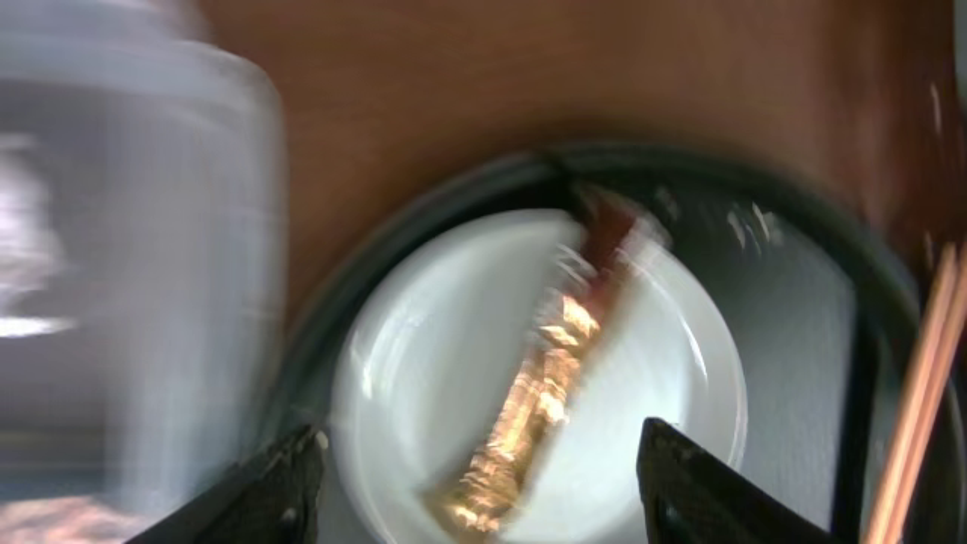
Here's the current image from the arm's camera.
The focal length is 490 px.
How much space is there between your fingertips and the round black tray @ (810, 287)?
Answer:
23.5 cm.
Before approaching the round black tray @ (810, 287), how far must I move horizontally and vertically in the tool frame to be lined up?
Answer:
17.1 cm right, 4.6 cm down.
